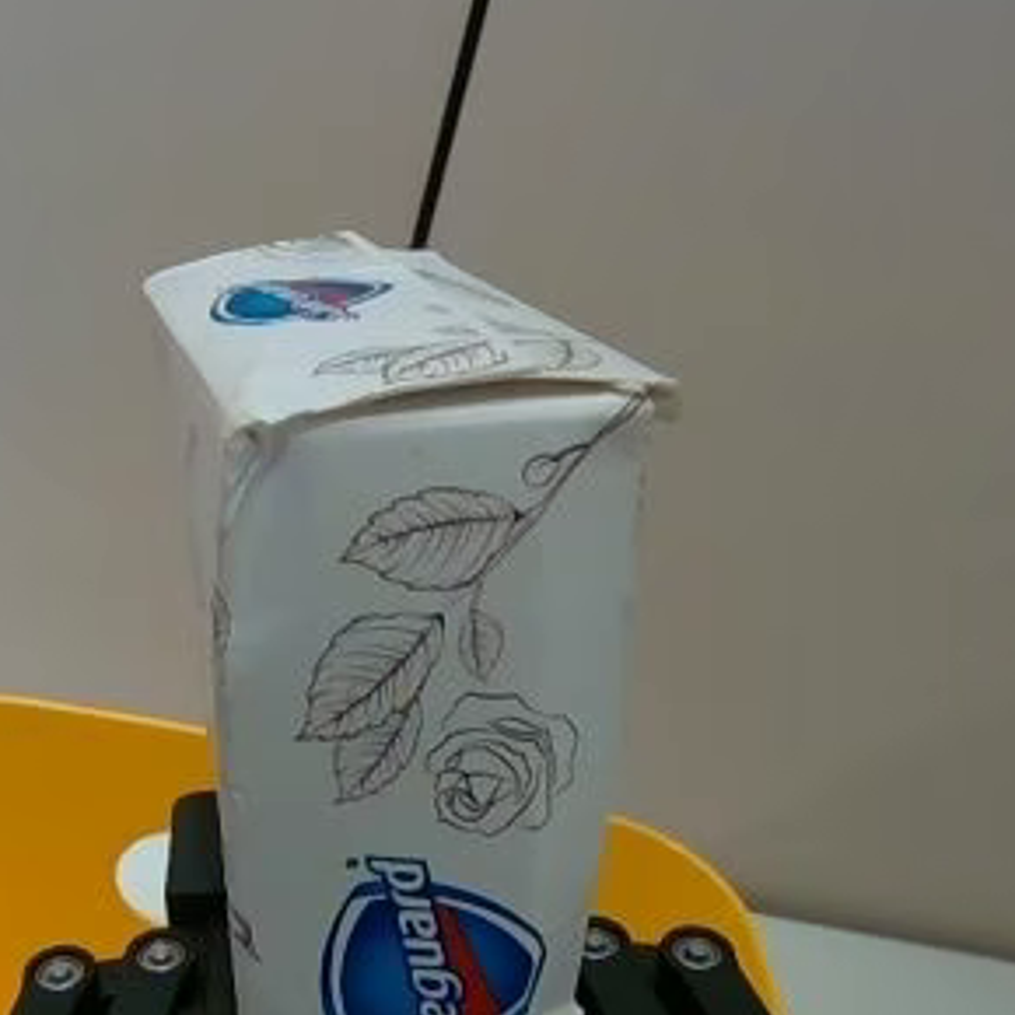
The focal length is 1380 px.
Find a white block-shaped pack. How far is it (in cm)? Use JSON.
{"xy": [414, 456], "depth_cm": 10.0}
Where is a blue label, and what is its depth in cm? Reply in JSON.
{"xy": [432, 964], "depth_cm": 12.2}
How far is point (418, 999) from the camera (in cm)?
12.3
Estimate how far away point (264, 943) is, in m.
0.121
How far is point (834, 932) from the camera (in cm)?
45.1
